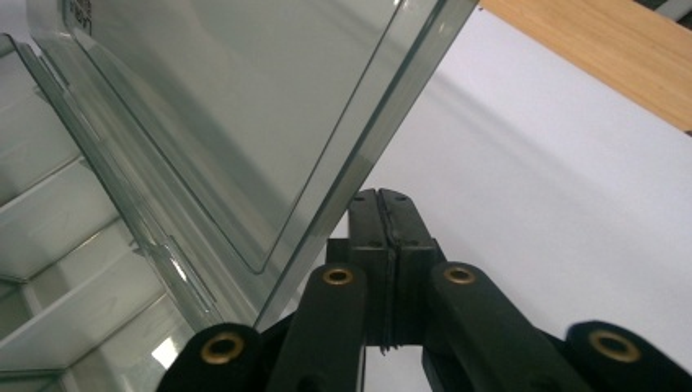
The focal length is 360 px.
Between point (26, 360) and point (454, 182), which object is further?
point (454, 182)

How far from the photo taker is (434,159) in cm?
17.8

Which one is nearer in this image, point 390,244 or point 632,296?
point 390,244

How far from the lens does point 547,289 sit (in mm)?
149

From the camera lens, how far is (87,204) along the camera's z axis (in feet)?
0.51

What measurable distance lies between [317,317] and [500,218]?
0.422ft

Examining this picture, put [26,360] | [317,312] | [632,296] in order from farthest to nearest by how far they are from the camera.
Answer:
[632,296] → [26,360] → [317,312]

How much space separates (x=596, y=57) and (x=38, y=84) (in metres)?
0.30

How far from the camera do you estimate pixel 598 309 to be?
14.5 centimetres

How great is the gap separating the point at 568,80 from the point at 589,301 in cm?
11.9

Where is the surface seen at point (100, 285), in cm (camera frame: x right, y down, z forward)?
(-8.6, 3.1, 12.4)

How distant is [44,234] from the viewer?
0.497ft

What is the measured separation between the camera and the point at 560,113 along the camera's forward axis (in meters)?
0.18

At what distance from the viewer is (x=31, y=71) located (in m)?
0.16

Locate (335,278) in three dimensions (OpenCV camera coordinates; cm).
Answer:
(-0.2, 1.7, 7.3)

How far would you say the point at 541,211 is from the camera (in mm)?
163

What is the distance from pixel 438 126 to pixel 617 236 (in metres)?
0.10

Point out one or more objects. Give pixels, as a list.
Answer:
- tilted lid (227, 105)
